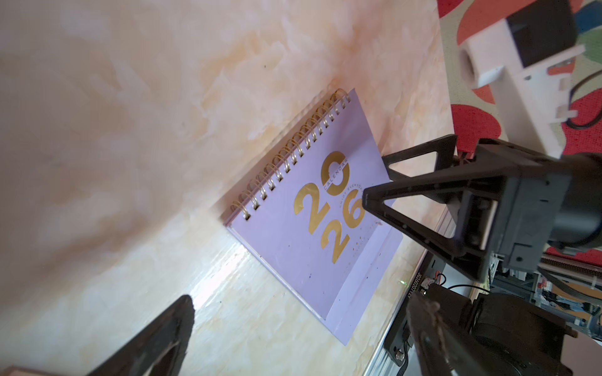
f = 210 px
Is pixel (411, 24) set back farther from the camera than pixel (187, 75)?
(A) Yes (B) No

A

How far off is pixel (190, 248) from whoever took this picture?
(A) 13.3 cm (B) 6.6 cm

A

What's the depth of pixel (129, 228) in this frame?
(A) 11.3 cm (B) 7.9 cm

A

How much extra depth does pixel (386, 118) have over pixel (292, 348)?
(A) 7.8 cm (B) 4.7 cm (C) 1.7 cm (D) 2.8 cm

B

Camera-to-pixel (54, 327) range?
(A) 20.5 cm (B) 10.0 cm (C) 2.4 cm (D) 4.9 cm

B

